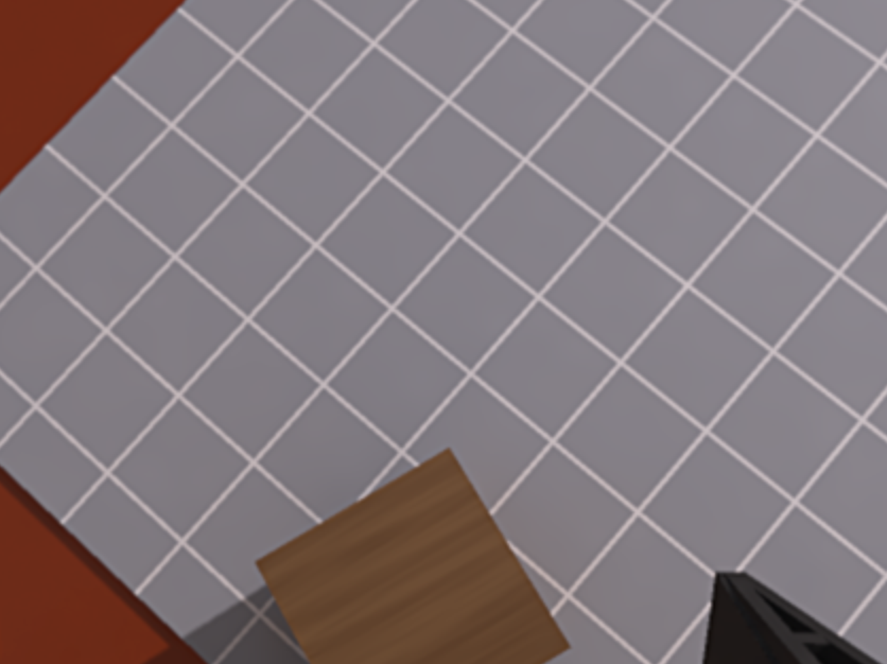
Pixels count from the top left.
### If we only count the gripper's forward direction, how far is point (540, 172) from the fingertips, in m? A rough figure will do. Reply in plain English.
The fingertips would draw level with point (540, 172) after a forward move of 0.07 m.

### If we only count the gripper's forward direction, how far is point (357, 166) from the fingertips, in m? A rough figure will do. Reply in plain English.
The fingertips would draw level with point (357, 166) after a forward move of 0.08 m.

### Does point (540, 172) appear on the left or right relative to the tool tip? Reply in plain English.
Horizontally, point (540, 172) is offset from the gripper to the right.

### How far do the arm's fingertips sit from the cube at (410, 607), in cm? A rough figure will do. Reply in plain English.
The Euclidean distance from the gripper fingertips to the cube at (410, 607) is 1 cm.

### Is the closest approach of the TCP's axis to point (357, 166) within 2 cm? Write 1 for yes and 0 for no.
0

